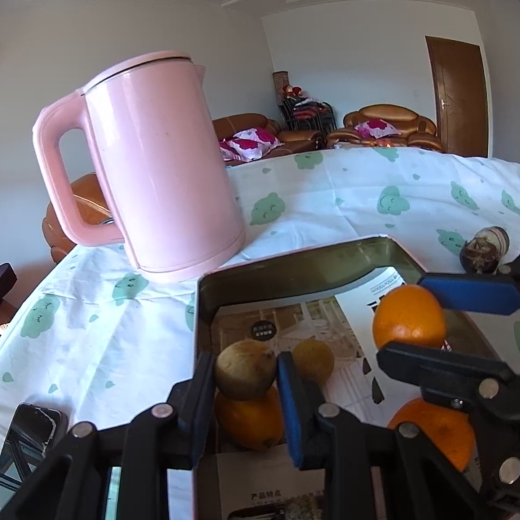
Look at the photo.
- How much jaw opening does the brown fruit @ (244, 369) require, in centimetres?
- Approximately 2.5 cm.
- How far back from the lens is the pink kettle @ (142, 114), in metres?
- 0.181 m, roughly.
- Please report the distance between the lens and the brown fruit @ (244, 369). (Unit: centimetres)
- Depth: 10.3 cm.
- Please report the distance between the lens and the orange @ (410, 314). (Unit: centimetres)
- Somewhere near 9.2 cm.
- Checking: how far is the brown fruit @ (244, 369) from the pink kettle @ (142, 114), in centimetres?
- The distance is about 21.8 cm.
